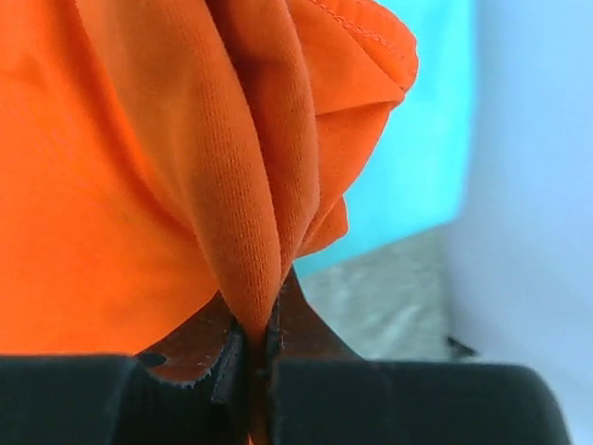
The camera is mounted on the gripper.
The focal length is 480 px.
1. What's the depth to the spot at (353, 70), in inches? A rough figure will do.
6 inches
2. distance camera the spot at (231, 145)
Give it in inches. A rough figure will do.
4 inches
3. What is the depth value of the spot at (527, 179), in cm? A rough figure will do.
35 centimetres
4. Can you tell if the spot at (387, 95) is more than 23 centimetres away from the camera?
No
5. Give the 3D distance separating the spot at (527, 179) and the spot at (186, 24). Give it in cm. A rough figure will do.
32 centimetres
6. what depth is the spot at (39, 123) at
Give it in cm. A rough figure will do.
18 centimetres
